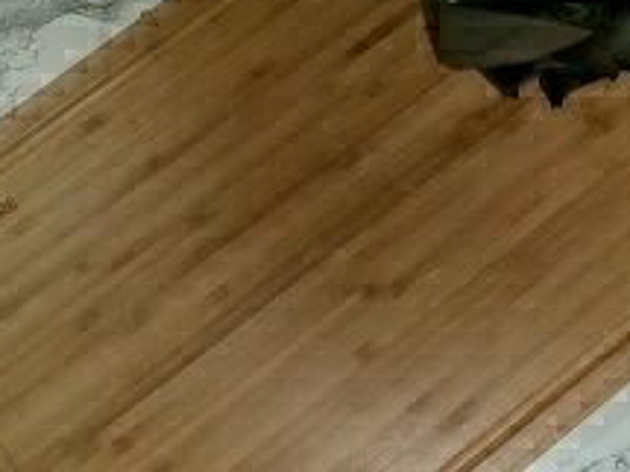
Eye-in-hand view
Prompt: Checking: how far is pixel (x=317, y=391) from my camera right now?
Response: Roughly 42.8 cm.

Prompt: Camera-to-bamboo cutting board at (x=323, y=306) range?
Response: Roughly 43.6 cm.

Prompt: camera to pixel (x=452, y=382) distance pls
Response: Roughly 42.4 cm.

Prompt: Find the depth of pixel (x=312, y=115).
Response: Roughly 45.7 cm.

